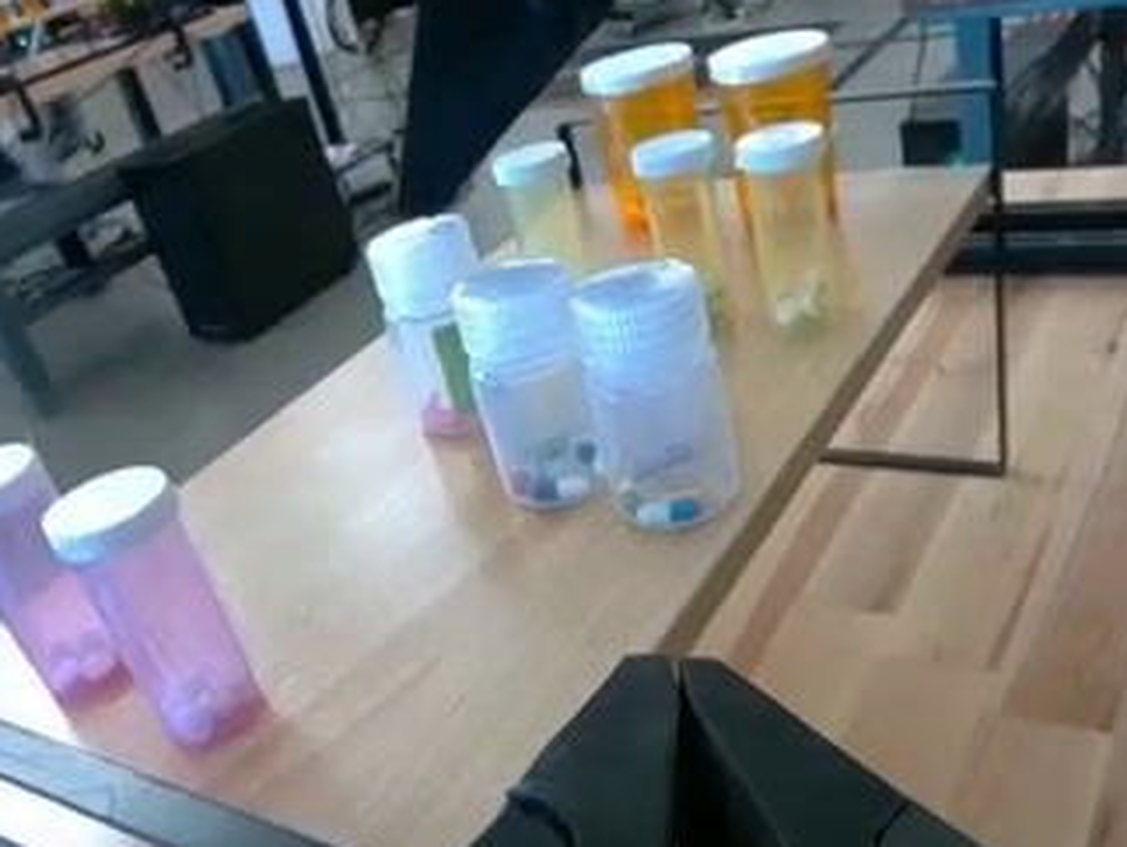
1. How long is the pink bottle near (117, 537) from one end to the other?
It measures roughly 2.5 in.
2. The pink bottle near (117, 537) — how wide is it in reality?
It measures about 0.9 in.
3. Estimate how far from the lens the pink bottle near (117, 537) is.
The pink bottle near (117, 537) sits about 9.0 in away.
